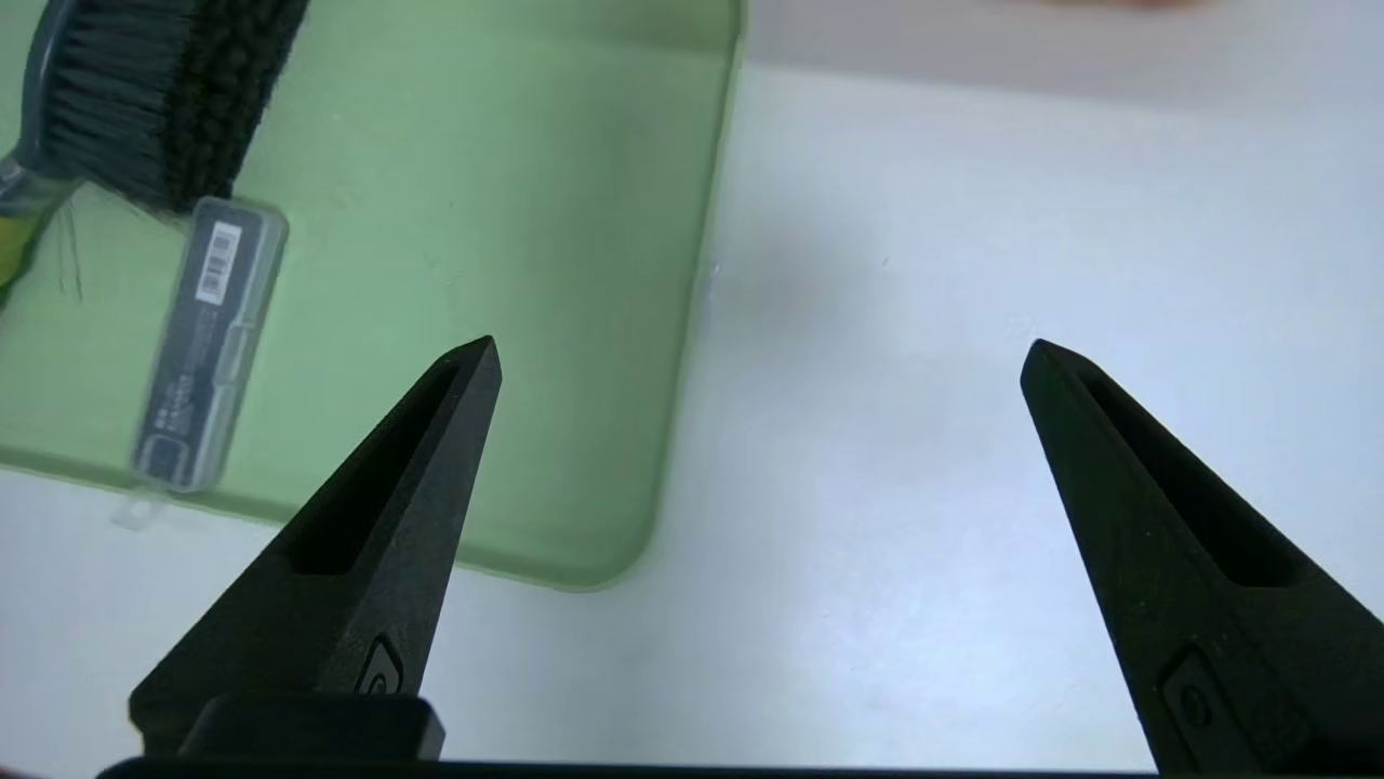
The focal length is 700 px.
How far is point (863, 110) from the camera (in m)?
0.285
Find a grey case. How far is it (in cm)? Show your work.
Pixel: (204, 346)
Endpoints: (173, 492), (246, 201)
Span in pixels = sqrt((246 - 173)**2 + (492 - 201)**2) = 300 px
Physical span ~ 12.9 cm
Distance = focal length * physical span / span in pixels = 700 * 12.9 / 300 = 30.1 cm
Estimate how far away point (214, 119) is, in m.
0.293
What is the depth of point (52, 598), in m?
0.324
